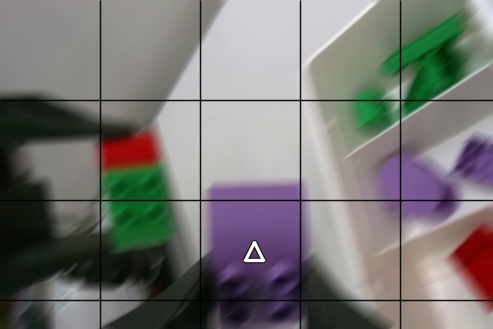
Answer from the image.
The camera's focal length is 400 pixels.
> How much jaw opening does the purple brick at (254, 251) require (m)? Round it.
0.03 metres
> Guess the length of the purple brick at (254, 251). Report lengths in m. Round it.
0.05 metres
